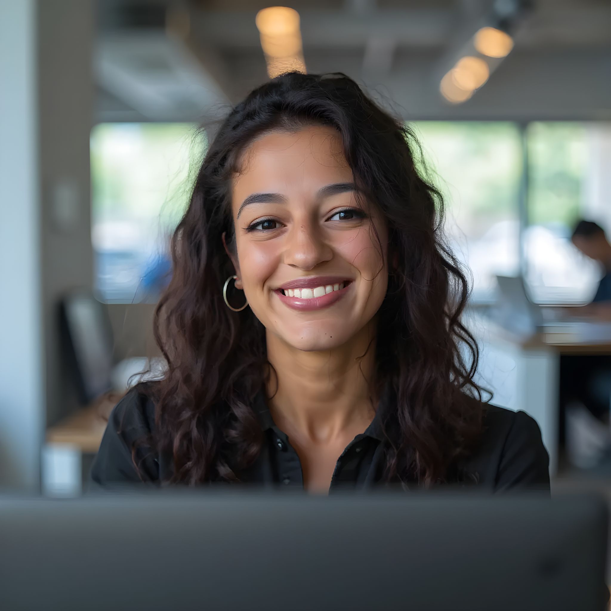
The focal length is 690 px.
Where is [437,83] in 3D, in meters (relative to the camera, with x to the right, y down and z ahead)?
(1.45, -2.44, 7.57)

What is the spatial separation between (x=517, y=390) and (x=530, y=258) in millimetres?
4401

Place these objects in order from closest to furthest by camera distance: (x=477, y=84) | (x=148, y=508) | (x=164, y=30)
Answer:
1. (x=148, y=508)
2. (x=164, y=30)
3. (x=477, y=84)

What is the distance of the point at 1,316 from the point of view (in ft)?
7.63

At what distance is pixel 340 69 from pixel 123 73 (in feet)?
7.93

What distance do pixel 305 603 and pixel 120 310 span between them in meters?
3.24

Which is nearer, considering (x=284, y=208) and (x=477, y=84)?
(x=284, y=208)

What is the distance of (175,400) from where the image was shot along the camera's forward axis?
126 cm

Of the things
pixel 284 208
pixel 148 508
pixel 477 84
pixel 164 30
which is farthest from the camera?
pixel 477 84

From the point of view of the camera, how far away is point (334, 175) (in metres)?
1.17

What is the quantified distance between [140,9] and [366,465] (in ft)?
15.8

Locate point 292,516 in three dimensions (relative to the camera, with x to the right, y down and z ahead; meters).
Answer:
(-0.01, 0.13, 0.44)

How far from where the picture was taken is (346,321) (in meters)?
1.17

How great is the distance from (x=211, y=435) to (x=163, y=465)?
4.0 inches

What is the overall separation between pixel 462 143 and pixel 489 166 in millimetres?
399

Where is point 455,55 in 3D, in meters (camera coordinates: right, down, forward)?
(1.33, -2.21, 6.11)

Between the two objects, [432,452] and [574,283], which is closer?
[432,452]

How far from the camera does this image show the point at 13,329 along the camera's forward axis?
2.33 m

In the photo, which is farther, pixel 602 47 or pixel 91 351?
pixel 602 47

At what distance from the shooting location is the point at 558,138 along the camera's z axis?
25.2 ft

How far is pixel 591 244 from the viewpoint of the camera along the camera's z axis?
16.2 feet

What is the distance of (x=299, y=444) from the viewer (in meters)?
1.26

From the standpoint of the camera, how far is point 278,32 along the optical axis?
16.2ft
